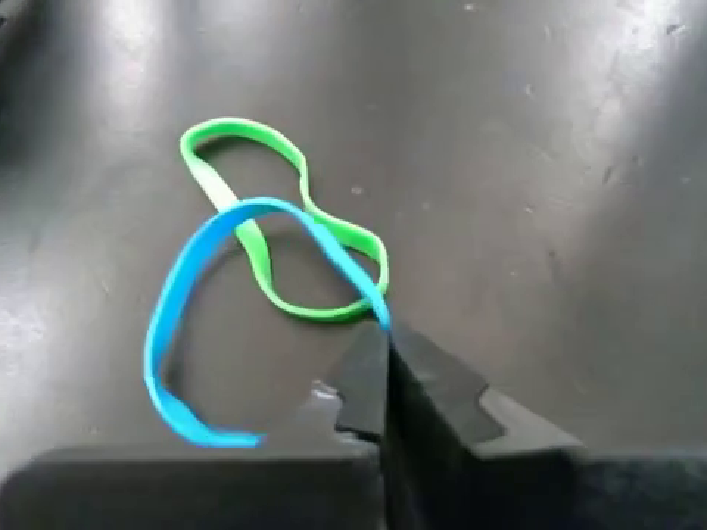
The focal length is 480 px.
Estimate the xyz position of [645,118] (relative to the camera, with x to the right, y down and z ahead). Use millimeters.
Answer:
(79, -40, 132)

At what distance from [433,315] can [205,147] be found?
81mm

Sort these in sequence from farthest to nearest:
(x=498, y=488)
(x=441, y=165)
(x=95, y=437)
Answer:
1. (x=441, y=165)
2. (x=95, y=437)
3. (x=498, y=488)

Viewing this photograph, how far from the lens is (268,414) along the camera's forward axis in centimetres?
10.9

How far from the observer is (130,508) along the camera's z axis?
0.115ft

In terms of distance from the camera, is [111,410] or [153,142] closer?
[111,410]

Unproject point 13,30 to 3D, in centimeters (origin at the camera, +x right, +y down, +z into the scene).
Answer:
(-12.3, -8.5, 16.7)

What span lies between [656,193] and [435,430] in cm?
9.4

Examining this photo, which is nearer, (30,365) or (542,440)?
(542,440)

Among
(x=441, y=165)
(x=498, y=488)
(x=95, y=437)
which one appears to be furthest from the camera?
(x=441, y=165)

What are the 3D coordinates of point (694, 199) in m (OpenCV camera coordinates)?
(0.085, -0.016, 0.122)

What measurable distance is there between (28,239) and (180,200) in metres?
0.045

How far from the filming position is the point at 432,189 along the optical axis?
0.421 feet

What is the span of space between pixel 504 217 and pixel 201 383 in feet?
0.281

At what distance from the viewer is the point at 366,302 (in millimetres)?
113

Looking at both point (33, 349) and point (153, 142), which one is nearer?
point (33, 349)

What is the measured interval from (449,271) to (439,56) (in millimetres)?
70

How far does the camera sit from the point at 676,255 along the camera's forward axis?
0.117 metres

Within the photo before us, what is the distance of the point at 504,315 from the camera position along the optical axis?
0.114 m

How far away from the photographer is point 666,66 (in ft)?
0.452

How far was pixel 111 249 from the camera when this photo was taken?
0.422 feet

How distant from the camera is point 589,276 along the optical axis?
0.382ft

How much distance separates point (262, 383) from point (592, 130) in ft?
0.358
